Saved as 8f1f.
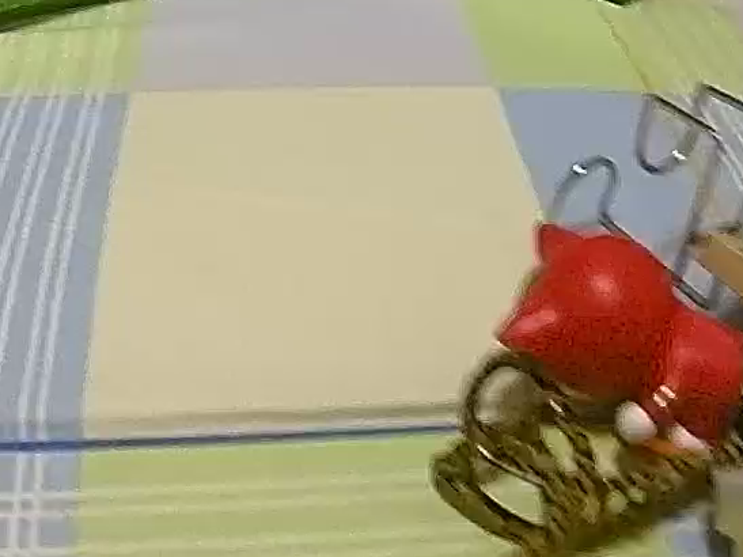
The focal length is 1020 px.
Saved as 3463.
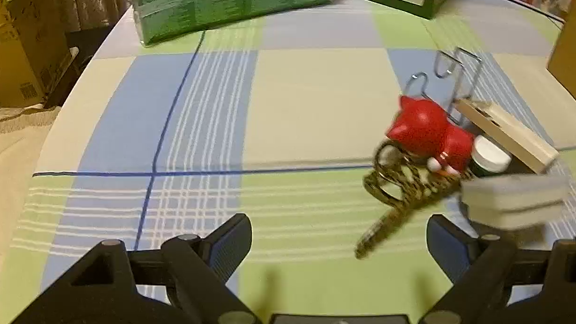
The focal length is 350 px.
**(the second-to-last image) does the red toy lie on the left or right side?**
Right

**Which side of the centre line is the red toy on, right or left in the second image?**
Right

